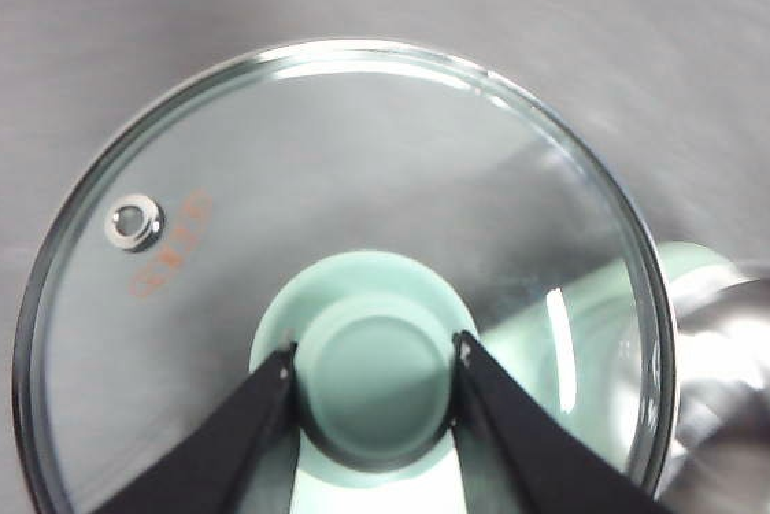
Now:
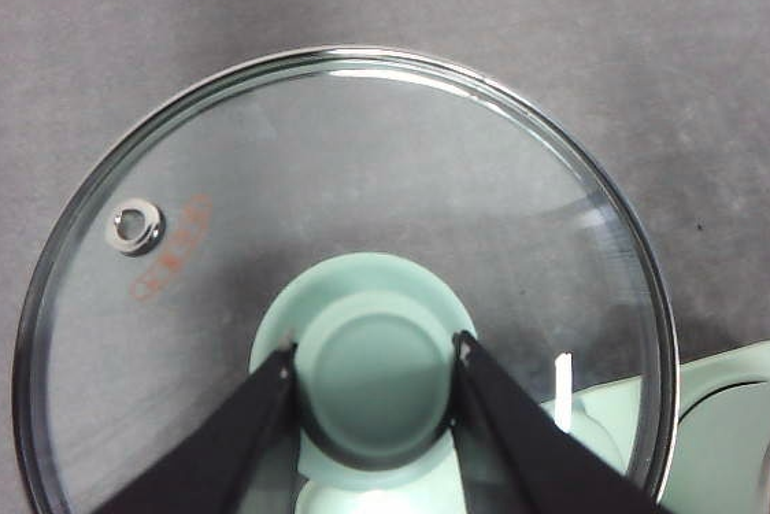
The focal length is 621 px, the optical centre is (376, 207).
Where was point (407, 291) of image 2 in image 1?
moved
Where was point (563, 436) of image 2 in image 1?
on the gripper
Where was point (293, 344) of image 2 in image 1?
on the gripper
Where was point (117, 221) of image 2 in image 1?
moved
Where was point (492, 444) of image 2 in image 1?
on the gripper
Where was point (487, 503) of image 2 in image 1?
on the gripper
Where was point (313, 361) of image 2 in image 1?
moved
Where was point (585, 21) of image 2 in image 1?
out of view
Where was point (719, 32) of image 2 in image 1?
out of view
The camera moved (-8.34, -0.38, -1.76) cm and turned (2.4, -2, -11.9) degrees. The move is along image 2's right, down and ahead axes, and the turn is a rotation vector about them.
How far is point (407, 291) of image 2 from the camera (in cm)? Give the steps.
In image 1: it moved, so can't triangulate
Depth ~ 11.9 cm
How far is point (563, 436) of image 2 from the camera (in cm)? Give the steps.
In image 1: it moves with the camera, so can't triangulate
Depth ~ 8.3 cm
